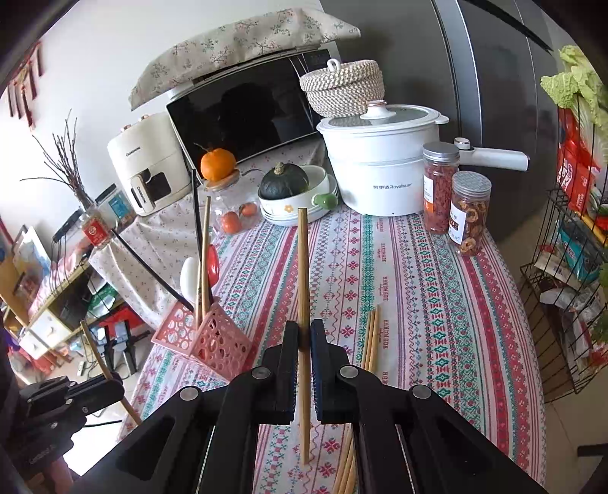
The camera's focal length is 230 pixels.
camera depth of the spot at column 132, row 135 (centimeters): 43
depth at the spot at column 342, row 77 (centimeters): 29
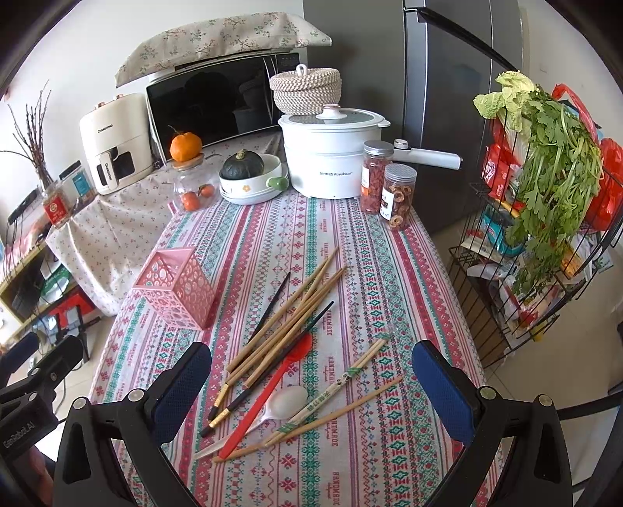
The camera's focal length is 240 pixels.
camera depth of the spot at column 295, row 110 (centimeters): 45
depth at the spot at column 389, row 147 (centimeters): 37
